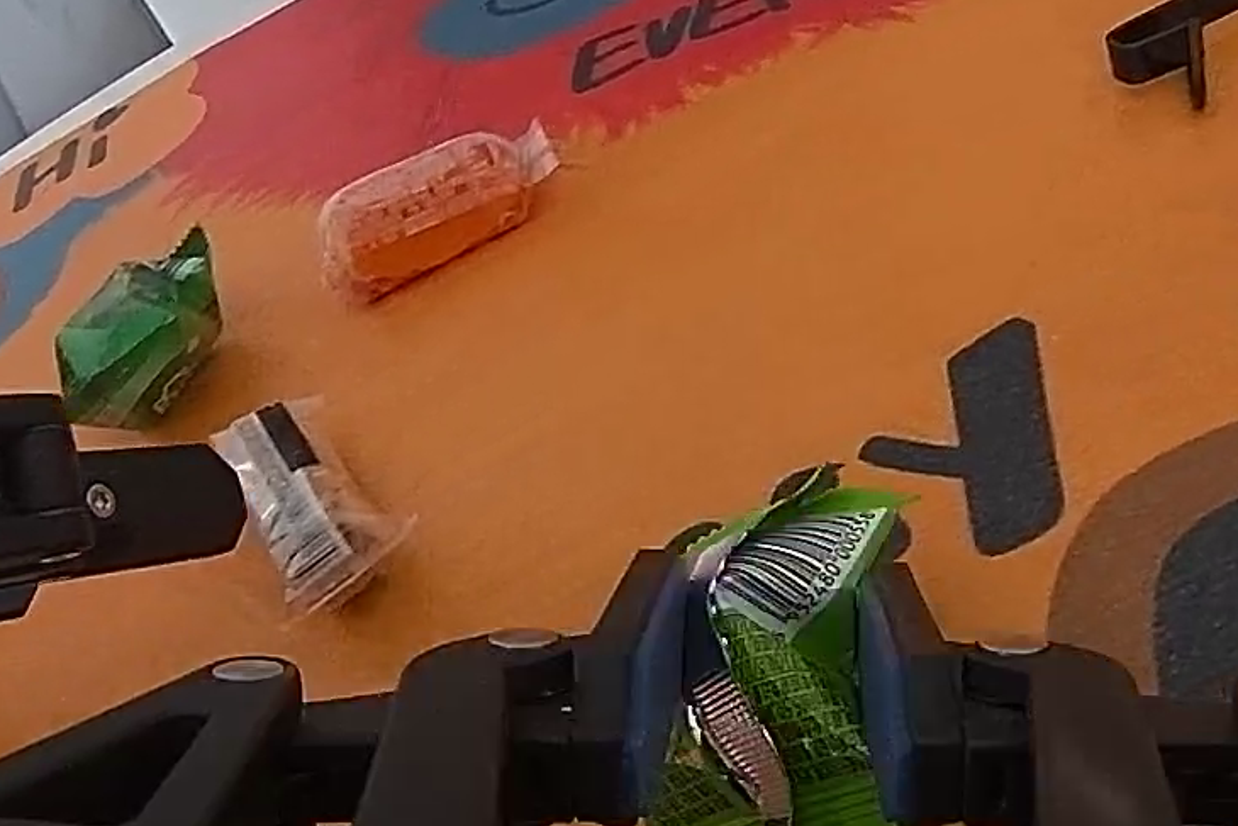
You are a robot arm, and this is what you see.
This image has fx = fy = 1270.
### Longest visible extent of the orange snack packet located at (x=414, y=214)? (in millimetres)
Roughly 63mm.

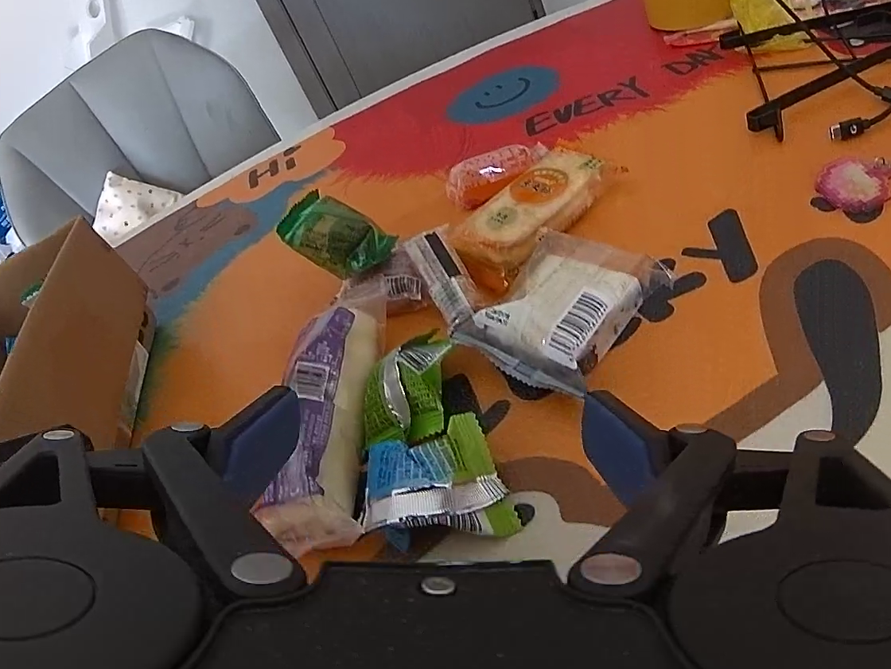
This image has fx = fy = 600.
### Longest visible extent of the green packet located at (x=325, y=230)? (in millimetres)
Roughly 53mm.

